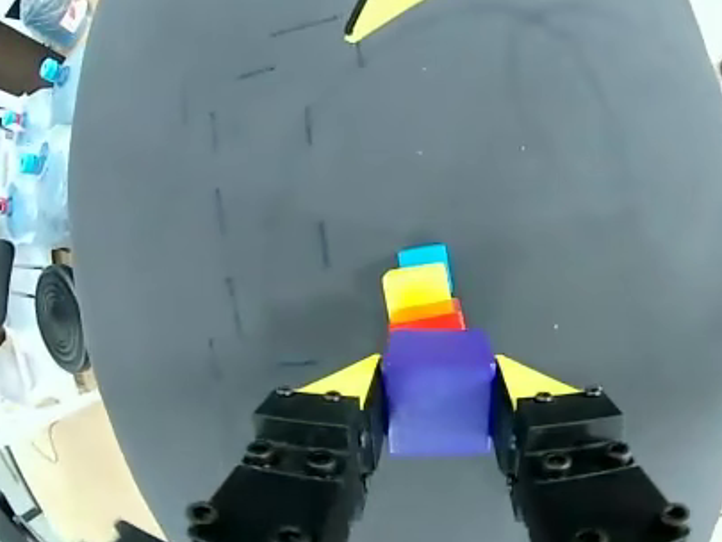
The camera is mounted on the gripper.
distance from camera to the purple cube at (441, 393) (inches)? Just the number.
4
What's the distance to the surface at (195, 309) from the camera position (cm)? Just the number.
30
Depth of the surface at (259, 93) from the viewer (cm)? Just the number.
27
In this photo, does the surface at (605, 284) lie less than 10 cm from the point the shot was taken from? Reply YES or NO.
NO.
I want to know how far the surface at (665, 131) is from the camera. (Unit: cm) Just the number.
22
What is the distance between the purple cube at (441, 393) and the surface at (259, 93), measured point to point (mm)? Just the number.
268
